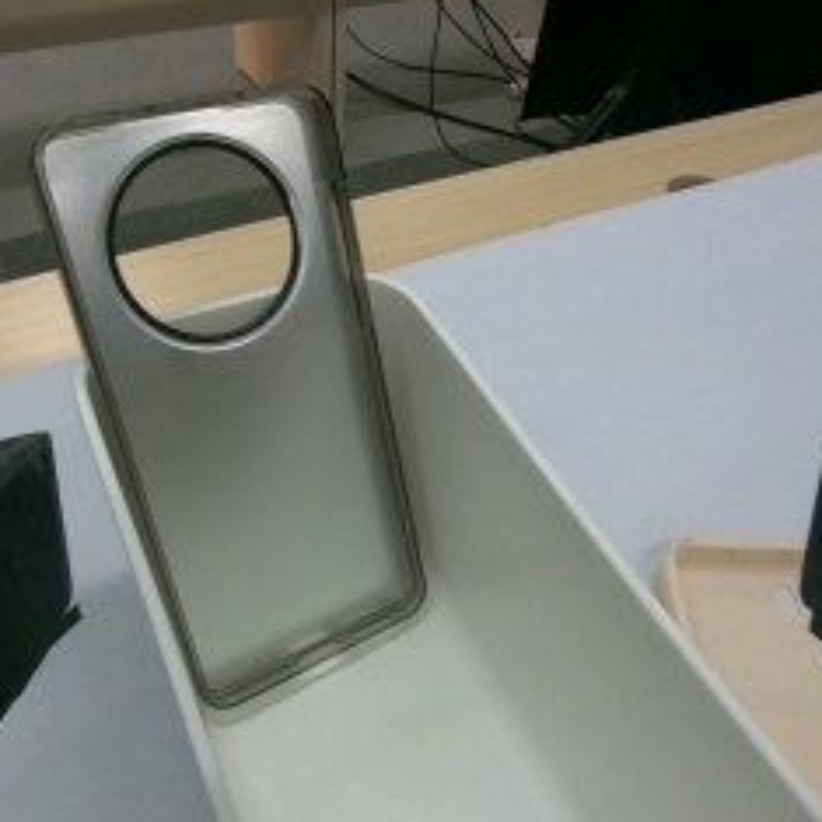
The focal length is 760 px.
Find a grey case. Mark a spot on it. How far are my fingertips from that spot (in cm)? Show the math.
Where the fingertips would meet: pixel (437, 452), depth ≈ 11.4 cm
Grey case: pixel (236, 417), depth ≈ 21.2 cm
Ahead = object depth - fingertip depth = 21.2 - 11.4 = 9.8 cm
Right of the fingertips ≈ -4.8 cm
Down from the fingertips ≈ -0.3 cm
Straight-line distance = sqrt(ahead^2 + right^2 + down^2) = sqrt(9.8^2 + (-4.8)^2 + (-0.3)^2) = 10.9 cm
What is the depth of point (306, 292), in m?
0.216
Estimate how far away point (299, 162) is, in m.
0.206
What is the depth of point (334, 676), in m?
0.237
